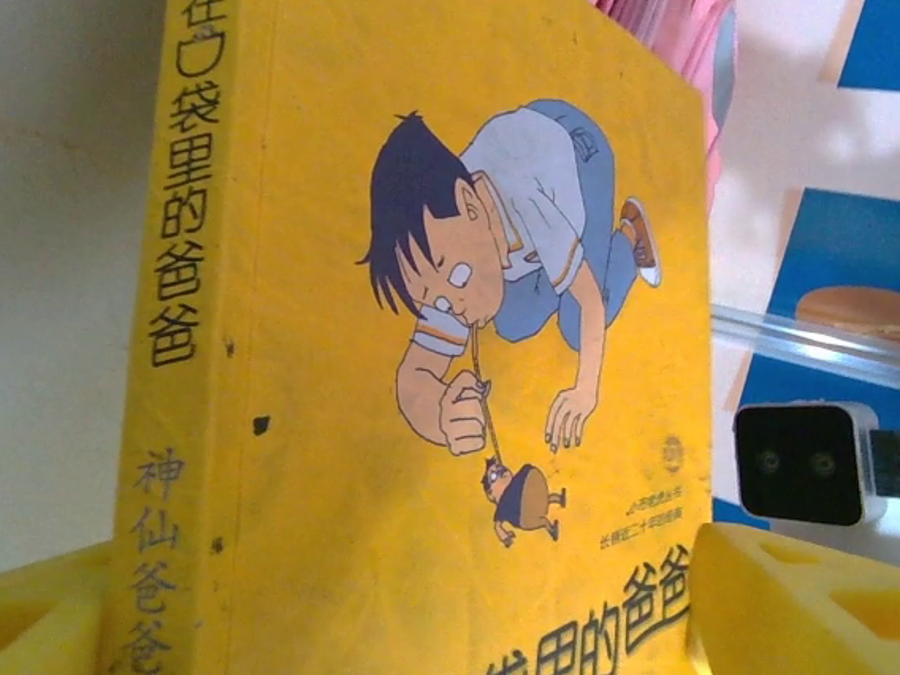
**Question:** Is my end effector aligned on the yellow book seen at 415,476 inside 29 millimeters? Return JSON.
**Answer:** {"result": true}

